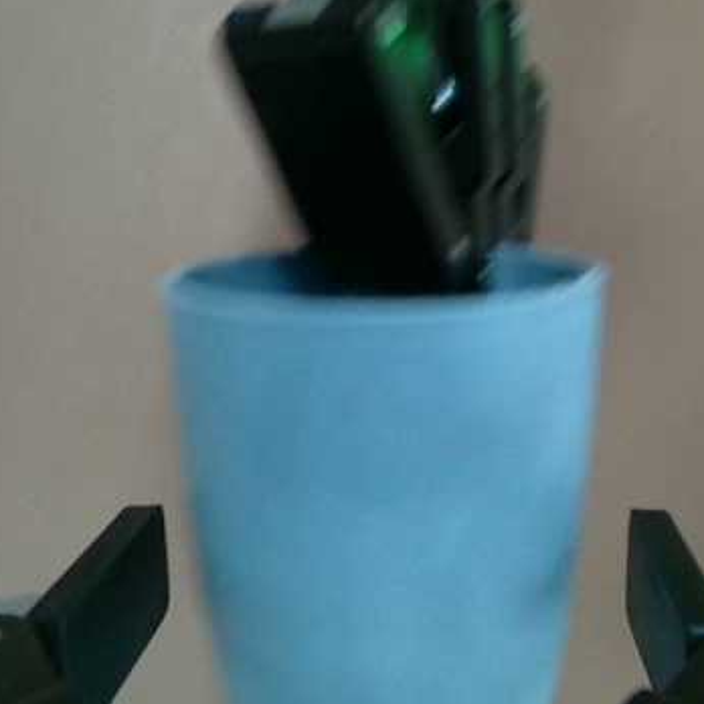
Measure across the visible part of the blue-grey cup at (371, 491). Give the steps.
Physical span ≈ 7.8 cm
Endpoints: (191, 491), (583, 491)
Span in pixels = 583 − 191 = 392 px
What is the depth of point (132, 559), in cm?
13.6
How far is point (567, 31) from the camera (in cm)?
60.1
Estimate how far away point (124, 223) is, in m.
0.499
